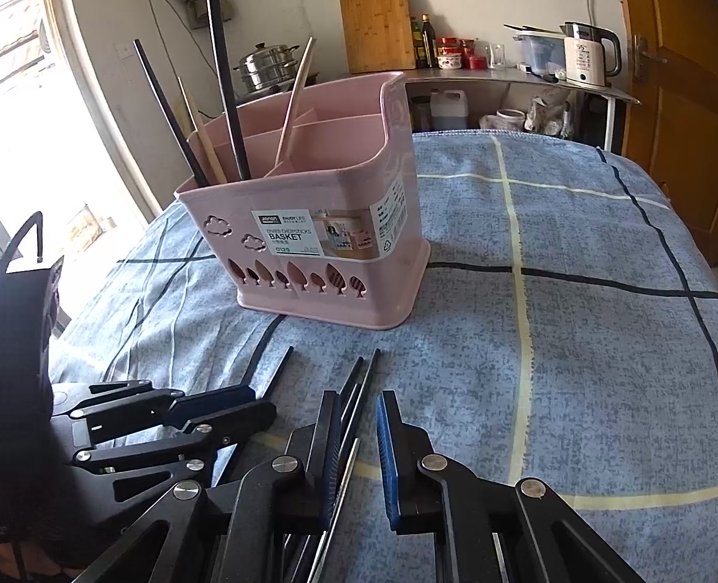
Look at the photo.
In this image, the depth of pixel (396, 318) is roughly 8 inches.
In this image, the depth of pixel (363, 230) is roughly 6 inches.
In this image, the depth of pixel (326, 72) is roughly 51 inches.
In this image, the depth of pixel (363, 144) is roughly 6 inches.
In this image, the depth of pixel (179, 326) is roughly 9 inches.
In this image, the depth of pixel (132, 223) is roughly 49 inches.
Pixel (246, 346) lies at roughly 8 inches from the camera.
